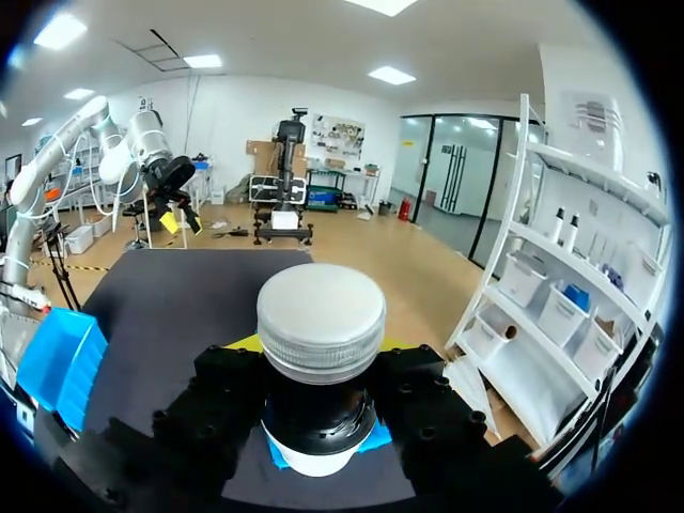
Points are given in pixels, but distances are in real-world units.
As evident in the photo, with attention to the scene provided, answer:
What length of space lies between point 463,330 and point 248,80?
4.847 meters

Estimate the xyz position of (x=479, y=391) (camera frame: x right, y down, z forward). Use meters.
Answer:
(0.871, 0.824, 0.902)

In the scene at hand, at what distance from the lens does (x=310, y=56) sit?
8.077 ft

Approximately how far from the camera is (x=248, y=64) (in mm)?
2673

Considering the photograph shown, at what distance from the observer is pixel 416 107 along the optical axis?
379.8cm

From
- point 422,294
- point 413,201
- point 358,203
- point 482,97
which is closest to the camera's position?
point 422,294

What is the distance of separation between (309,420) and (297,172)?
368.7cm

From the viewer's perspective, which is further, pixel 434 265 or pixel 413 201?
pixel 413 201

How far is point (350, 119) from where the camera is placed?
4.068 m

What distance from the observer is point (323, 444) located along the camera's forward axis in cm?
7.5

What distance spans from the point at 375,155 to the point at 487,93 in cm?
282.0

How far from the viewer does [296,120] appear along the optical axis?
228.1 centimetres

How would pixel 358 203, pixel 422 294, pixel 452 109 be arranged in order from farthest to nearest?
pixel 358 203 → pixel 452 109 → pixel 422 294

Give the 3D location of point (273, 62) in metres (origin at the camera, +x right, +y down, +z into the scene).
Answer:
(-0.926, -3.089, 2.673)

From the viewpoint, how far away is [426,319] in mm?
1739

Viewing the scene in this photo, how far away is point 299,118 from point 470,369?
111.92 inches

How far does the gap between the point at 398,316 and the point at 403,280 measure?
2.080ft

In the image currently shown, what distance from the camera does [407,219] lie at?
14.672ft

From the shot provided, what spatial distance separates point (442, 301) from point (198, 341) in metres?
2.154

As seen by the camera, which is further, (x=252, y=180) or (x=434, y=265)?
(x=252, y=180)

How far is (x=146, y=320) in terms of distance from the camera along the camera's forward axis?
35.7 centimetres

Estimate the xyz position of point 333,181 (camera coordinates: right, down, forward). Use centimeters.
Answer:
(9.0, -137.5, 436.4)

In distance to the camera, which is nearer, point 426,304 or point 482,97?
point 426,304
